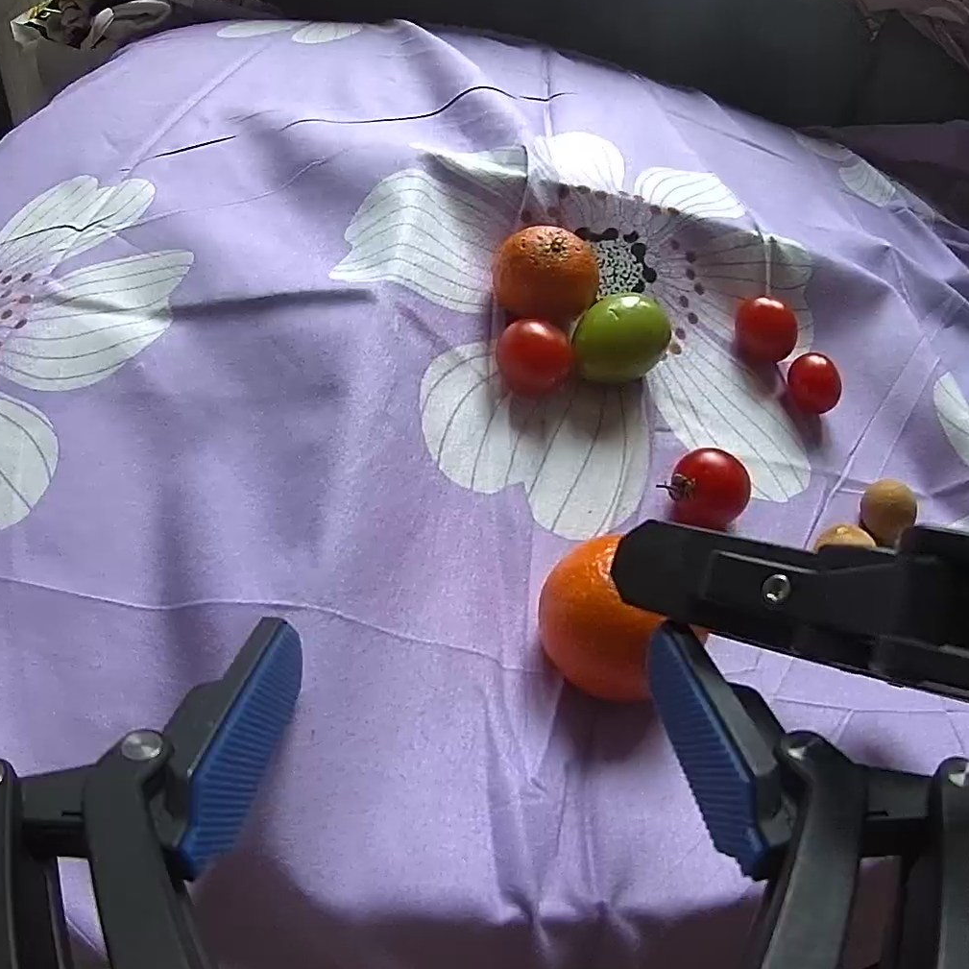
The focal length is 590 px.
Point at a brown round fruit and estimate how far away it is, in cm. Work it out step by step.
Position in the image: (545, 271)
Opposite edges: (495, 261), (598, 286)
Apparent size = sqrt((598 - 495)^2 + (286 - 261)^2) = 106 px
True size: about 4.1 cm
Depth = focal length * true size / apparent size = 590 * 4.1 / 106 = 22.8 cm
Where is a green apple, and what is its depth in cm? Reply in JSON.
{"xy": [620, 340], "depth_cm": 20.5}
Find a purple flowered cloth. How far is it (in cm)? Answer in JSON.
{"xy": [172, 383], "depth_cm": 18.9}
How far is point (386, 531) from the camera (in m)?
0.151
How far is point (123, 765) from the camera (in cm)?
6.6
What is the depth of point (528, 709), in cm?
14.1
